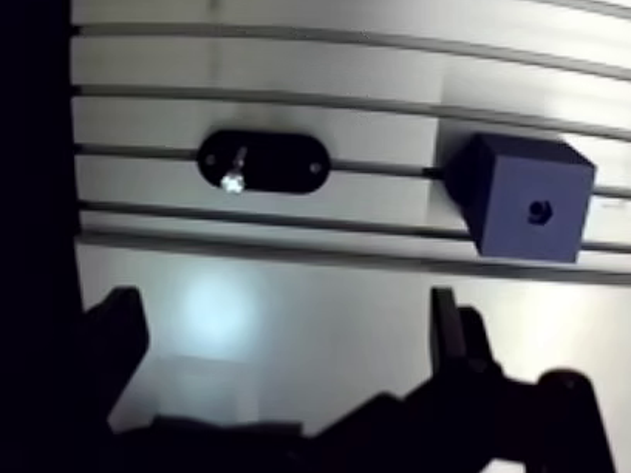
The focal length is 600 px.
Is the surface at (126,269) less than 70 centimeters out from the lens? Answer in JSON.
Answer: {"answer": true}
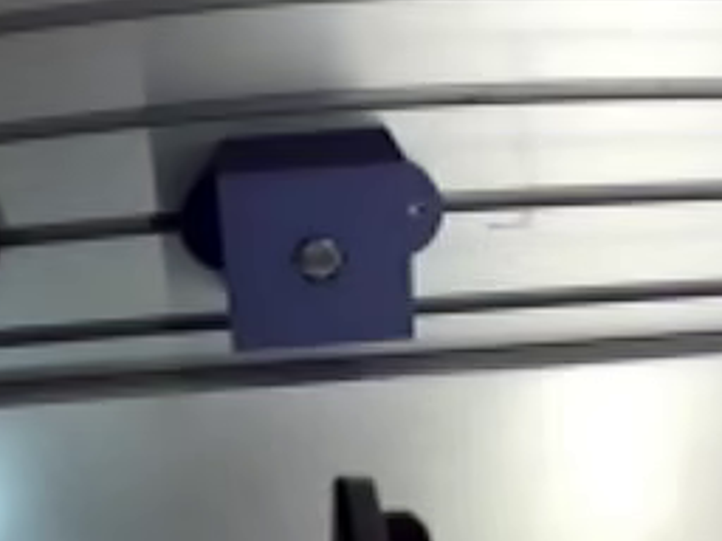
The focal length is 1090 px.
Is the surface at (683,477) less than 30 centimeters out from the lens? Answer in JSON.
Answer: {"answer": false}
